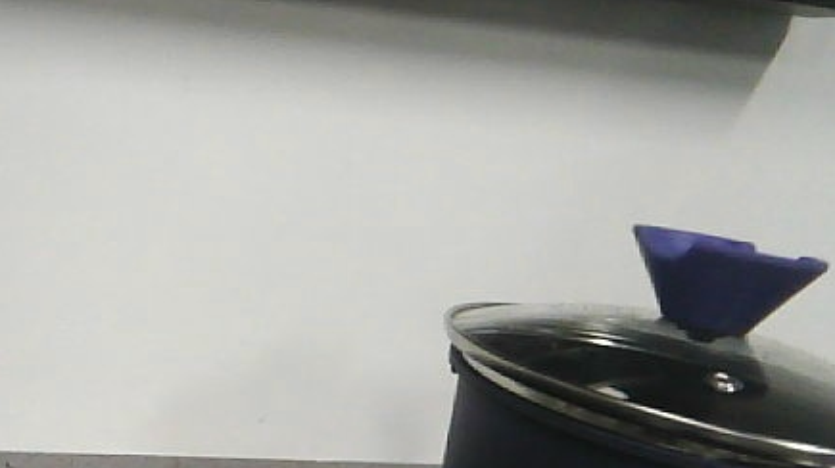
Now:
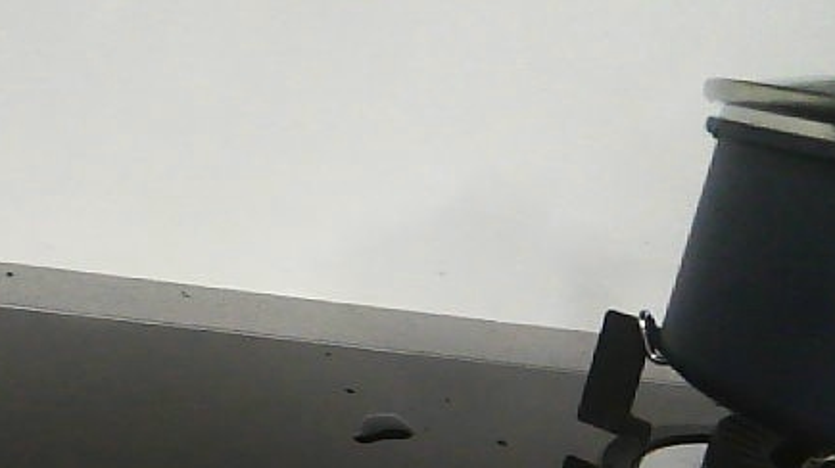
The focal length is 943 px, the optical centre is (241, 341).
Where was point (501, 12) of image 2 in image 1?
[292, 183]
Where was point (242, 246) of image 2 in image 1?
[64, 411]
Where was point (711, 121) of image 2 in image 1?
[452, 350]
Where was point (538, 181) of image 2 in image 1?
[341, 330]
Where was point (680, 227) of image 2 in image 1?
hidden
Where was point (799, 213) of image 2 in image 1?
[518, 463]
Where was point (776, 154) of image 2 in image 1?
[497, 405]
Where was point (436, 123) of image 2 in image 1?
[241, 285]
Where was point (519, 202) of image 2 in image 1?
[325, 350]
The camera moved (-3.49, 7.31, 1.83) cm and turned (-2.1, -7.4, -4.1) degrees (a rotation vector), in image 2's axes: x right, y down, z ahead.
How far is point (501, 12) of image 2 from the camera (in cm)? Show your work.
In image 1: (292, 183)
Lens distortion: small
Without the rotation = (292, 183) rotated by (2.1, 7.4, 4.1) degrees = (429, 153)
Parallax in y = 153 - 12 = 141 px
Pixels from centre = 153 - 341 = -188 px
Depth = (focal length · move down - pixels from centre · move ahead) / parallax = (943 · 7.31 - (-188) · 1.83) / 141 = (6893.33 - (-344.04)) / 141 = 7237.37 / 141 = 51.3 cm
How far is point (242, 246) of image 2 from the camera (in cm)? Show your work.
In image 1: (64, 411)
Lens distortion: small
Without the rotation = (64, 411) rotated by (2.1, 7.4, 4.1) degrees = (185, 367)
Parallax in y = 367 - 246 = 121 px
Pixels from centre = 367 - 341 = 26 px
Depth = (focal length · move down - pixels from centre · move ahead) / parallax = (943 · 7.31 - 26 · 1.83) / 121 = (6893.33 - 47.58) / 121 = 6845.75 / 121 = 56.6 cm
